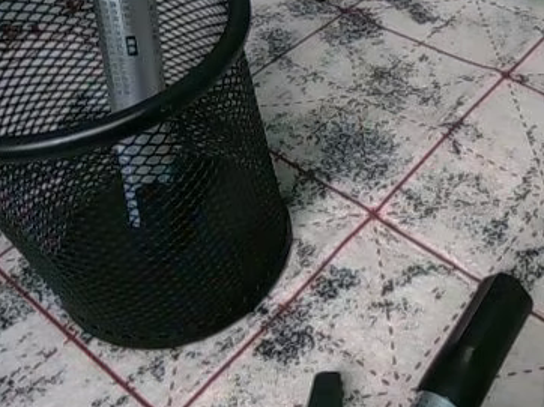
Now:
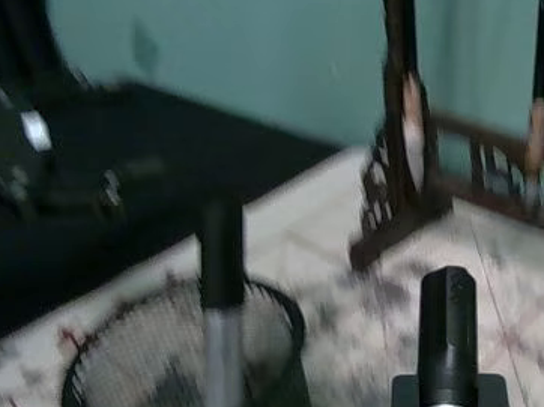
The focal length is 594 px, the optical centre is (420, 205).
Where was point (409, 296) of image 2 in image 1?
[382, 28]
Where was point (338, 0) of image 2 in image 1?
out of view
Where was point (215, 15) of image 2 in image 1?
out of view
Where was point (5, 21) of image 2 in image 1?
out of view
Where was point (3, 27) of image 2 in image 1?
out of view
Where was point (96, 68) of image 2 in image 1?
out of view
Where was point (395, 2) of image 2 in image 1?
out of view
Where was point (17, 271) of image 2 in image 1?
out of view
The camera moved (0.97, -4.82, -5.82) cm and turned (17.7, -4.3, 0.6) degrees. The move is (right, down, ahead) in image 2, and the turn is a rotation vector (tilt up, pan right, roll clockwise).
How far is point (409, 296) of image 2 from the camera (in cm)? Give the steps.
Match in image 1: (382, 28)
Lens distortion: small
With the camera's turn undone = (382, 28) rotated by (-17.7, 4.3, -0.6) degrees = (427, 217)
Parallax in y = 217 − 296 = -79 px
Pixels from centre = 217 − 205 = 12 px
Depth = (focal length × move down − pixels from centre × move ahead) ÷ parallax = (594 × (-4.82) − 12 × (-5.82)) ÷ (-79) = (-2863.08 − (-69.84)) ÷ (-79) = -2793.24 ÷ (-79) = 35.4 cm
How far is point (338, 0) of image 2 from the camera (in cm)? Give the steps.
Match in image 1: out of view, so can't triangulate
Depth ≈ 51.3 cm
